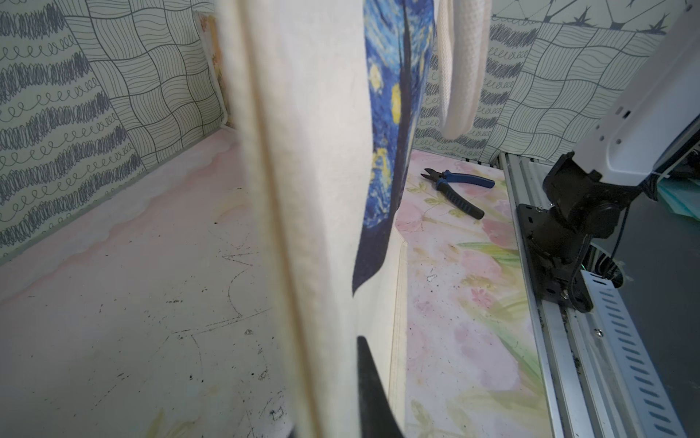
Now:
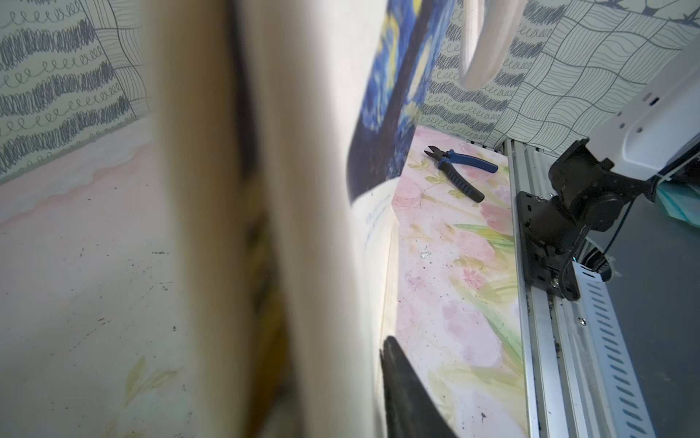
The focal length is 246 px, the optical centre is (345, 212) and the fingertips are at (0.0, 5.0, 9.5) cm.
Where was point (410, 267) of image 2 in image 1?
[417, 292]
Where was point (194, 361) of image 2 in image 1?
[212, 412]
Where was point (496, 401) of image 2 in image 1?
[519, 427]
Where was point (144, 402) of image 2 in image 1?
out of view
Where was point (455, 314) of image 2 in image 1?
[467, 337]
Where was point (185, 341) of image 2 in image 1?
[202, 390]
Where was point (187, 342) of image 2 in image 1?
[203, 391]
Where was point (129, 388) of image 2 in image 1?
out of view
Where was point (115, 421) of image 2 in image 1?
out of view
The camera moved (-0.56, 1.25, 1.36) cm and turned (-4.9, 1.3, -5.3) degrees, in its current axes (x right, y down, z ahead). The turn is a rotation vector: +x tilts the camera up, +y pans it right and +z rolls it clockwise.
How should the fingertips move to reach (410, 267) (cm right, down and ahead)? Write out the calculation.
Same point in image 1: (417, 292)
Lens distortion: small
With the camera's turn undone = (417, 292) rotated by (4.9, -1.3, 5.3) degrees = (403, 275)
Disparity in y = 275 - 267 = 8 px, too small to triangulate
Estimated depth ~ 34.6 cm
Right of the camera ~ 9.2 cm
Down from the camera ~ 7.2 cm
Offset = (right, down, depth) - fingertips = (9.2, 7.2, 34.6) - (0.0, 5.0, 9.5) = (9.2, 2.2, 25.1) cm
Between the fingers? no
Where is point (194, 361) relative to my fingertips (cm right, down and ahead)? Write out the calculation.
Same point in image 1: (212, 412)
Lens distortion: small
With the camera's turn undone = (212, 412) rotated by (4.9, -1.3, 5.3) degrees = (197, 369)
Disparity in y = 369 - 361 = 8 px, too small to triangulate
Estimated depth ~ 24.3 cm
Right of the camera ~ -14.9 cm
Down from the camera ~ 13.7 cm
Offset = (right, down, depth) - fingertips = (-14.9, 13.7, 24.3) - (0.0, 5.0, 9.5) = (-14.9, 8.7, 14.8) cm
Between the fingers? no
